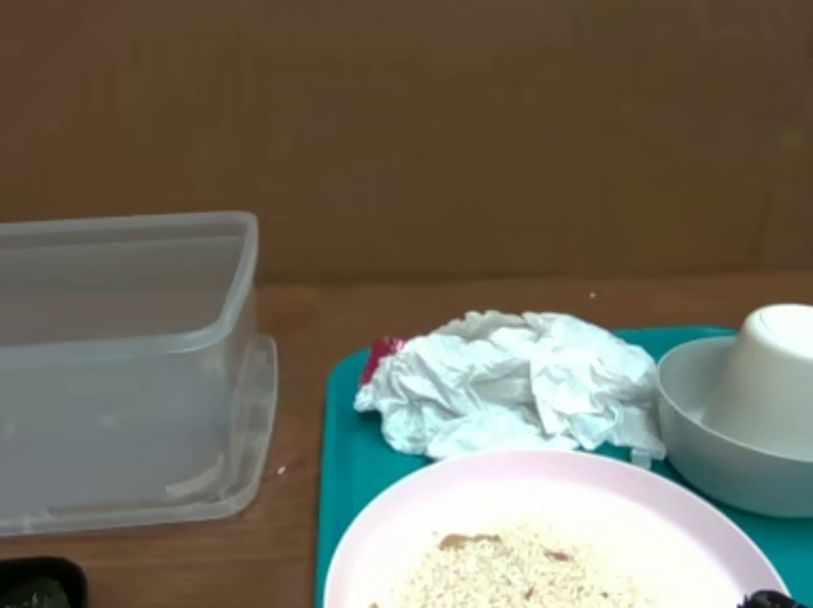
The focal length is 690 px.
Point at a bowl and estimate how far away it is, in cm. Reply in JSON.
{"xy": [782, 483], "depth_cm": 31.4}
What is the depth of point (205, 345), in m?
0.302
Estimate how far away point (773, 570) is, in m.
0.280
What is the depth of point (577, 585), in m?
0.298
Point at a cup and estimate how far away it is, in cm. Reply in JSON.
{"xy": [799, 373], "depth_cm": 31.2}
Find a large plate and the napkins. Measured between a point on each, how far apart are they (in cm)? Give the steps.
Large plate: pixel (707, 575), depth ≈ 29.3 cm
Napkins: pixel (511, 383), depth ≈ 39.3 cm
Gap across the image ≈ 10.5 cm
Depth gap = 39.3 - 29.3 = 10.0 cm
Straight-line distance = √(gap across the image² + depth gap²) = √(10.5² + 10.0²) = 14.5 cm
